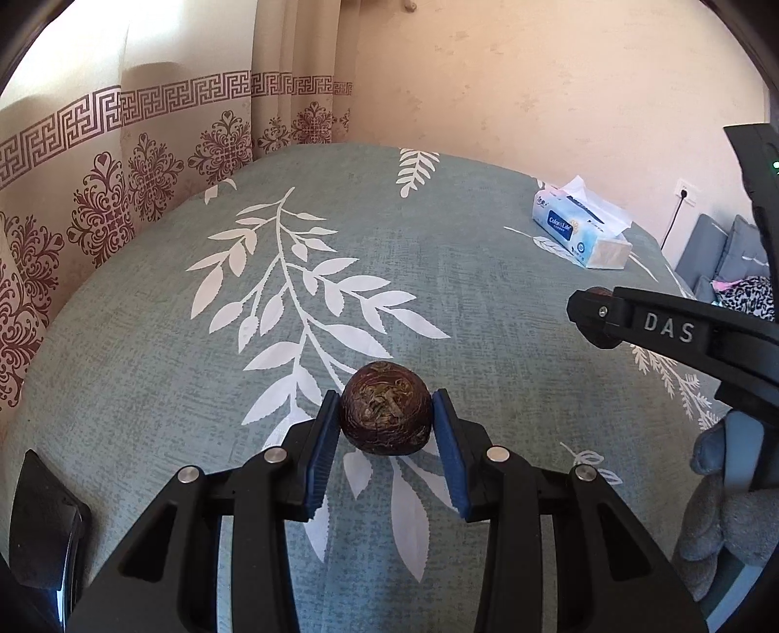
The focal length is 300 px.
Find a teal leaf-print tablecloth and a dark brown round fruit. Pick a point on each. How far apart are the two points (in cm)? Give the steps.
Teal leaf-print tablecloth: pixel (340, 243), depth ≈ 25.8 cm
Dark brown round fruit: pixel (385, 413), depth ≈ 10.4 cm
Gap across the image ≈ 11.0 cm
Depth gap = 25.8 − 10.4 = 15.4 cm
Straight-line distance = √(gap across the image² + depth gap²) = √(11.0² + 15.4²) = 18.9 cm
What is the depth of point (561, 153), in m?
0.853
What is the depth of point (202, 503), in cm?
5.4
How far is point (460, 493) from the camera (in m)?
0.068
